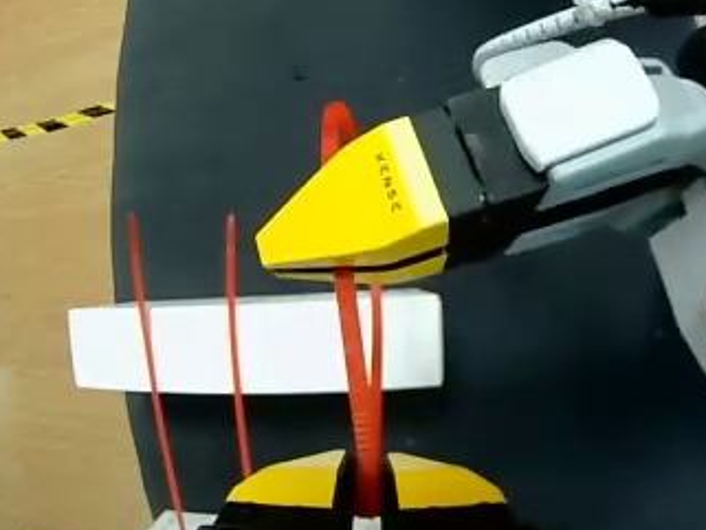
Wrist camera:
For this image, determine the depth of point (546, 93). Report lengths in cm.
It's roughly 8.3 centimetres from the lens.

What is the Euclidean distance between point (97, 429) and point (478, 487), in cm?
Around 146.1 centimetres.

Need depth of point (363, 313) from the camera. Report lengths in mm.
302 millimetres from the camera.

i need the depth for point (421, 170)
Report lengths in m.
0.094 metres from the camera.

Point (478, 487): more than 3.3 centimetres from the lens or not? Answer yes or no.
Yes

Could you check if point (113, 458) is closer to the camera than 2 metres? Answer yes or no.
Yes

